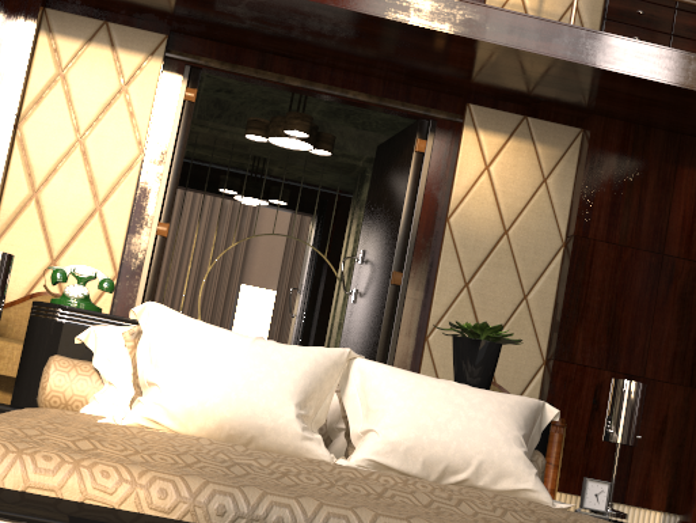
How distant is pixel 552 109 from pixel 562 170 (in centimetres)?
31

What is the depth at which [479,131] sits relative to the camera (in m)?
5.94

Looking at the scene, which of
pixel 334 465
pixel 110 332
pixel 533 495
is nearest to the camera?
pixel 334 465

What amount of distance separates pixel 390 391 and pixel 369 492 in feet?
3.22

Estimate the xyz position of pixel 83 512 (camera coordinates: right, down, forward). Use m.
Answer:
(-0.29, 0.28, 1.32)

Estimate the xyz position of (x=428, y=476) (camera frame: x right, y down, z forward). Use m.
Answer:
(0.18, 0.48, 2.70)

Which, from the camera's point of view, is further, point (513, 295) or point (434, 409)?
point (513, 295)

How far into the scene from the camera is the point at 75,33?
5622 millimetres

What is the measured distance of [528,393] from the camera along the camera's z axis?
5.85m

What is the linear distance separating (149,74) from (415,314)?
5.68 feet

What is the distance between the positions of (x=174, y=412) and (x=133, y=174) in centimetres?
315

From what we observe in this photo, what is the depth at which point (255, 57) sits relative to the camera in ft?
19.4

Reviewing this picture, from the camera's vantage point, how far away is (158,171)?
5.76 metres

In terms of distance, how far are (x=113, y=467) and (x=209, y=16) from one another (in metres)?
4.29

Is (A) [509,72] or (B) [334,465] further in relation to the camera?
(A) [509,72]

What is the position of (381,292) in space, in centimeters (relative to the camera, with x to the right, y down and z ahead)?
(17, 16, 606)

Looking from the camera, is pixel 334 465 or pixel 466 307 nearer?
pixel 334 465

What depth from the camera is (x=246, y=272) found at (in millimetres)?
7589

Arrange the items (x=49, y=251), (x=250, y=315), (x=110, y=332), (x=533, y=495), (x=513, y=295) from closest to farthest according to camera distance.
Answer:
(x=533, y=495)
(x=110, y=332)
(x=49, y=251)
(x=513, y=295)
(x=250, y=315)

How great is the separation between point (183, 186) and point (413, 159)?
204 cm

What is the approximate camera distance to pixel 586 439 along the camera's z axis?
19.0ft

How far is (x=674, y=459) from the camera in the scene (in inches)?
230

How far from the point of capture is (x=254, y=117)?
668 centimetres
